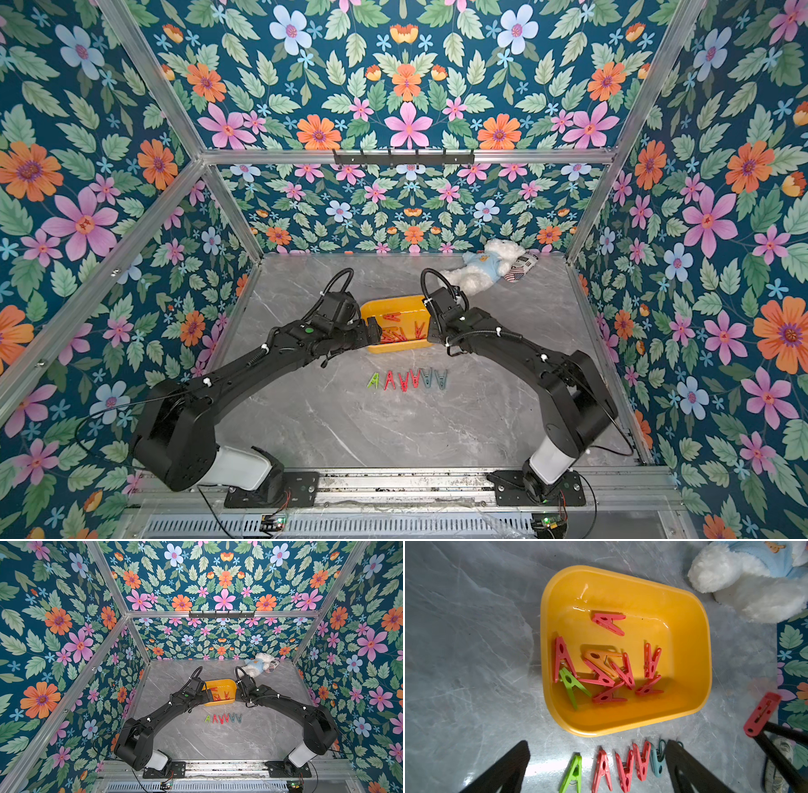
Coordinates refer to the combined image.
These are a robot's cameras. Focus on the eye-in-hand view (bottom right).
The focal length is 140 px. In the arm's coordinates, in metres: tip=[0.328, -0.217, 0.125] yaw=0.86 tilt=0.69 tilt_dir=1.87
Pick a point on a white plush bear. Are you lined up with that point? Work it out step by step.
White plush bear: at (745, 574)
Spot straight below the gripper: (580, 726)
Offset right in the picture ≈ 0.320 m
Offset up in the picture ≈ 0.235 m
Picture right, in the arm's axes = (cos(yaw), sin(yaw)) = (cos(0.86), sin(0.86)) = (0.652, 0.758)
Picture up, in the arm's axes = (-sin(yaw), cos(yaw)) = (-0.758, 0.652)
Move = offset right * picture right + offset up * picture up = 0.320 * (0.652, 0.758) + 0.235 * (-0.758, 0.652) = (0.031, 0.396) m
Target = tip + move = (0.328, -0.217) + (0.031, 0.396) = (0.359, 0.179) m
Length of the move = sqrt(0.031^2 + 0.396^2) = 0.397 m
Lined up (within 0.02 m)? 0.397 >= 0.02, so no
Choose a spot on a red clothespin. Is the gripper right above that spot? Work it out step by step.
Red clothespin: at (762, 713)
Spot straight below the gripper: (580, 726)
Offset right in the picture ≈ 0.179 m
Offset up in the picture ≈ 0.009 m
Picture right, in the arm's axes = (cos(yaw), sin(yaw)) = (cos(0.86), sin(0.86)) = (0.652, 0.758)
Picture up, in the arm's axes = (-sin(yaw), cos(yaw)) = (-0.758, 0.652)
Move = offset right * picture right + offset up * picture up = 0.179 * (0.652, 0.758) + 0.009 * (-0.758, 0.652) = (0.110, 0.142) m
Target = tip + move = (0.328, -0.217) + (0.110, 0.142) = (0.438, -0.075) m
Length of the move = sqrt(0.110^2 + 0.142^2) = 0.180 m
Lined up (within 0.02 m)? 0.180 >= 0.02, so no
